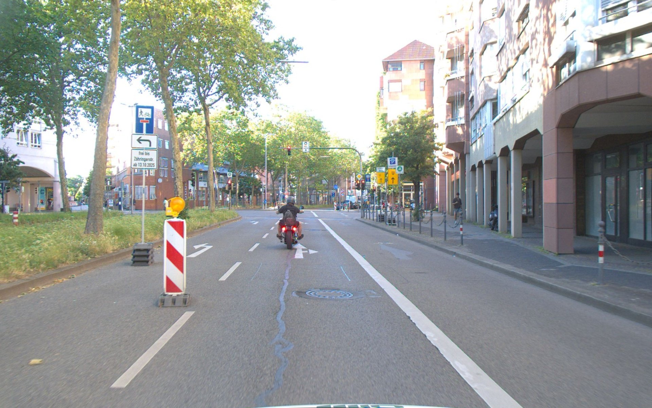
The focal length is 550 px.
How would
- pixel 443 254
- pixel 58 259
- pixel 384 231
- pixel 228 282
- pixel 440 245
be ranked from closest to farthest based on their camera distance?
1. pixel 228 282
2. pixel 58 259
3. pixel 443 254
4. pixel 440 245
5. pixel 384 231

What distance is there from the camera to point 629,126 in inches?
541

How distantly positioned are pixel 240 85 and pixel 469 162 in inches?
642

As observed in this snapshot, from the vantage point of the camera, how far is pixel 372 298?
8.77 meters

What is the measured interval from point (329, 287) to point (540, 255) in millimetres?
7684

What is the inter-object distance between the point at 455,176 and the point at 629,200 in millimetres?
28533

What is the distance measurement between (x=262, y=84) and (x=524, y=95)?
23277mm

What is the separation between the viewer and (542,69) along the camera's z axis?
627 inches

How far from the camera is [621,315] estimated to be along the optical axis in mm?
7807

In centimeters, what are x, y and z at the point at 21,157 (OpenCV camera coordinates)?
(-3569, -473, 6311)

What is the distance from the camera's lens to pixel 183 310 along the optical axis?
7.81 metres

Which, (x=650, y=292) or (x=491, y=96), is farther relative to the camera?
(x=491, y=96)

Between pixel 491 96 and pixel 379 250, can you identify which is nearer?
pixel 379 250

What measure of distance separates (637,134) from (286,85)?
28942mm

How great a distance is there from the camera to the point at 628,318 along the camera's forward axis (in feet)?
25.1

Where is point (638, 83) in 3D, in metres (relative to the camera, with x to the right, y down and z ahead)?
(6.09, -2.21, 10.88)

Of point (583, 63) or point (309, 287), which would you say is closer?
point (309, 287)

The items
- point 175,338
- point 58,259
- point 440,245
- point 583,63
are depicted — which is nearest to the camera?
point 175,338

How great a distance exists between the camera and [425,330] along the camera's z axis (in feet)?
22.0

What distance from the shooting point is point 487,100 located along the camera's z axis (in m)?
27.8

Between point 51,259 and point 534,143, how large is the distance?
16.0 meters

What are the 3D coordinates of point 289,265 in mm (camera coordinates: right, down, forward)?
(-1014, 1488, 13229)

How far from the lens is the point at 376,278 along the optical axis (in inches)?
444
